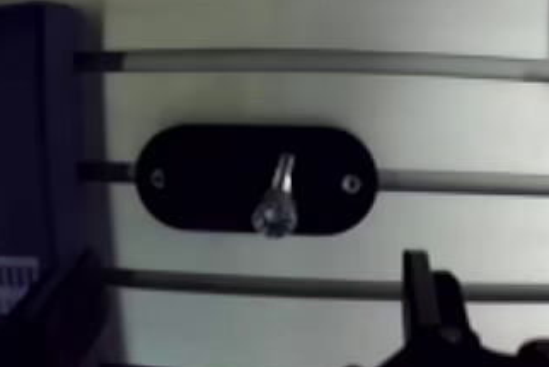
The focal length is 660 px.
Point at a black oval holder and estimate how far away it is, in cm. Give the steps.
Position in the image: (208, 164)
Endpoints: (135, 176), (377, 182)
Span in the image = √((377 - 135)² + (182 - 176)²) = 242 px
Physical span ≈ 10.5 cm
Depth = focal length · physical span / span in the image = 660 · 10.5 / 242 = 28.6 cm
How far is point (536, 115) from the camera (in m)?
0.28
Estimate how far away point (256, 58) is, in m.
0.28
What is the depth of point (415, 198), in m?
0.28
